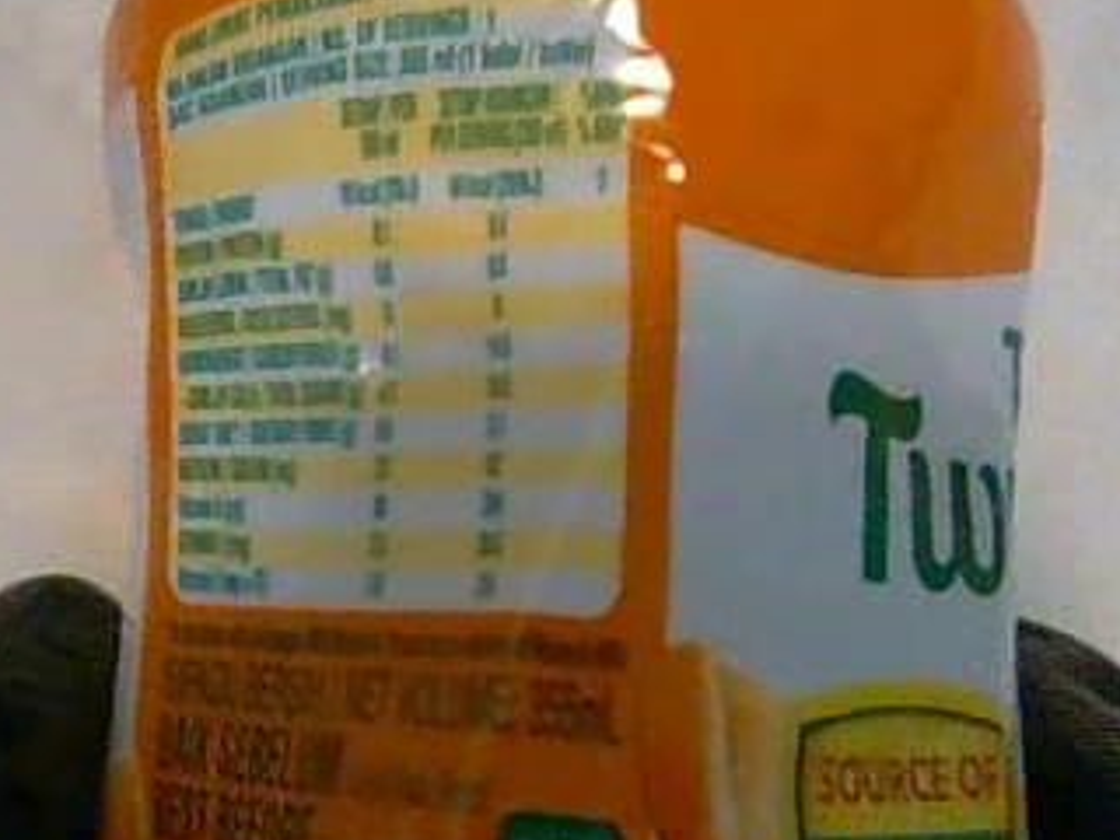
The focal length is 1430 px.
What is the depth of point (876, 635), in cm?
6.5
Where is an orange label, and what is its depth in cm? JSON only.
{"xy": [453, 813], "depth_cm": 6.2}
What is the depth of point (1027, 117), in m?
0.07
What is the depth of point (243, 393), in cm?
6.8
